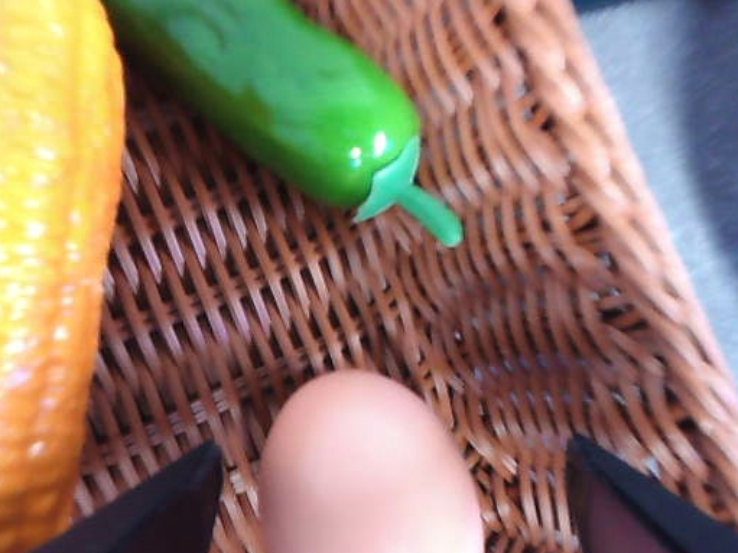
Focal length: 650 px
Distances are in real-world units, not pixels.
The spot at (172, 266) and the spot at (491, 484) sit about 96 millimetres from each other.
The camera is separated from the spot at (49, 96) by 116 millimetres.
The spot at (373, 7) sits 150 millimetres from the camera.
